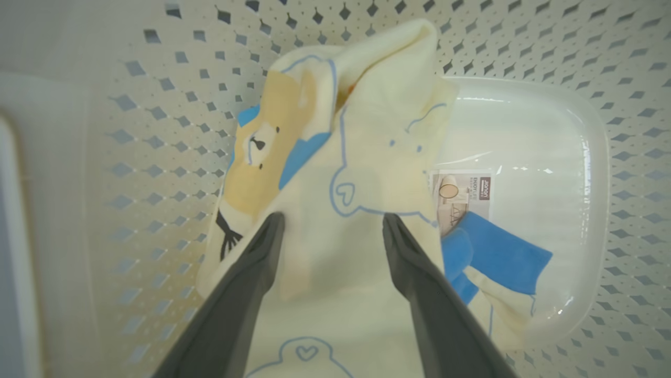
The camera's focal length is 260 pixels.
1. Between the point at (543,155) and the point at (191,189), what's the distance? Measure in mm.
Roughly 221 millimetres.
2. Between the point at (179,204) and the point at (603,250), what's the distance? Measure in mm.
Roughly 250 millimetres.
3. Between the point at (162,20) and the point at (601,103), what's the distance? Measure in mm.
Roughly 226 millimetres.
